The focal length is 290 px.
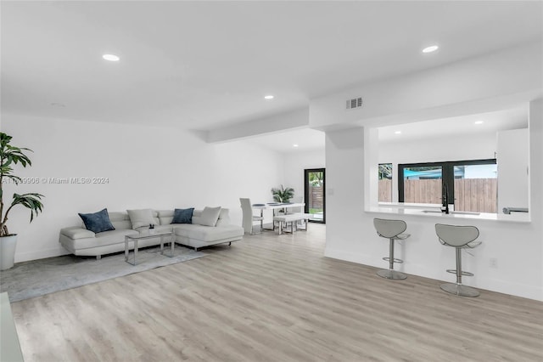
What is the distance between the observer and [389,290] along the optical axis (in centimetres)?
376

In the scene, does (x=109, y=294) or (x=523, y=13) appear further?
(x=109, y=294)

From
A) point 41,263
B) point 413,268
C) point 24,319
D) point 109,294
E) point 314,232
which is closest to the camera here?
point 24,319

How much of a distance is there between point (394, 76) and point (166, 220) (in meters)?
5.87

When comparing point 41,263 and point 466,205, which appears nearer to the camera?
point 41,263

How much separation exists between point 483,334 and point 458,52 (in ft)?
9.74

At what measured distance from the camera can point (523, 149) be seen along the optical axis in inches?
205

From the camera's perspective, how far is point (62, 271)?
15.5 ft

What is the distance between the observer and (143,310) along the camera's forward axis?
321cm

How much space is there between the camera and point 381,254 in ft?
15.5

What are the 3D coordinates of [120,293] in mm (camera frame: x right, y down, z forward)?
(-1964, 1458, 3730)

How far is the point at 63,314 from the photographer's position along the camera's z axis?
10.3 ft

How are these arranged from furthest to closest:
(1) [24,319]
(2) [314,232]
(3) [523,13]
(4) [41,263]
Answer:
(2) [314,232], (4) [41,263], (1) [24,319], (3) [523,13]

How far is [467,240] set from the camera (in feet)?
11.8

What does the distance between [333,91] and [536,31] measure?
2.42 meters

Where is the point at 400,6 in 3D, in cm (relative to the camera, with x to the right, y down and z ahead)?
(109, -148, 244)

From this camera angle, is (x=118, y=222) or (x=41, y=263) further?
(x=118, y=222)

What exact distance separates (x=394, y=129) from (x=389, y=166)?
175 centimetres

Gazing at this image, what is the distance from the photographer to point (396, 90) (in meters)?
4.05

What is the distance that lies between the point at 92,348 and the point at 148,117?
485 cm

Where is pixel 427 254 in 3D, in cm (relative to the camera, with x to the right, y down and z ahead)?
(231, 109, 427)

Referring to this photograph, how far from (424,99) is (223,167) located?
620 centimetres

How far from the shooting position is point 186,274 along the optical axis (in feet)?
14.7
